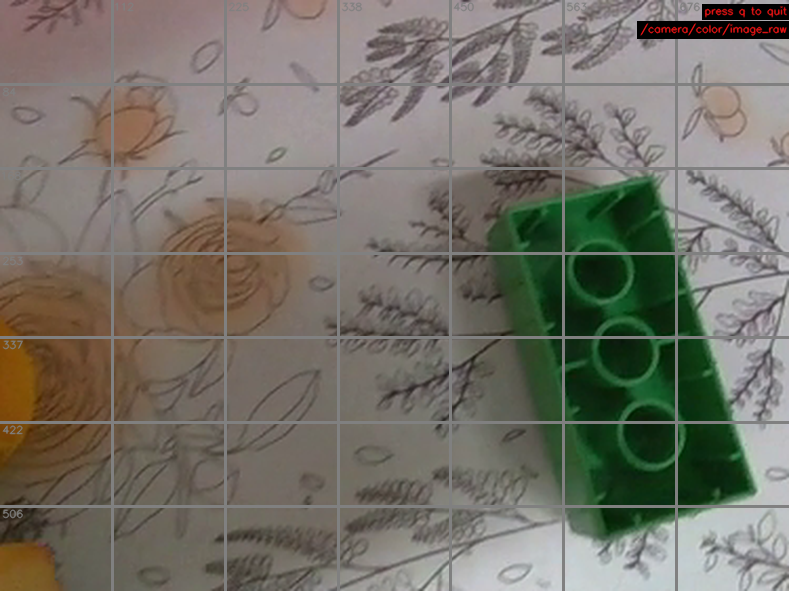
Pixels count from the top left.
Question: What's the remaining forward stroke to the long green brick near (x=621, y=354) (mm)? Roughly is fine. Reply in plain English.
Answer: Along the gripper's pointing direction, the long green brick near (x=621, y=354) lies ahead of the fingertips by 67 millimeters.

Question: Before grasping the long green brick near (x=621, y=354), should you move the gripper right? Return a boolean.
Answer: true

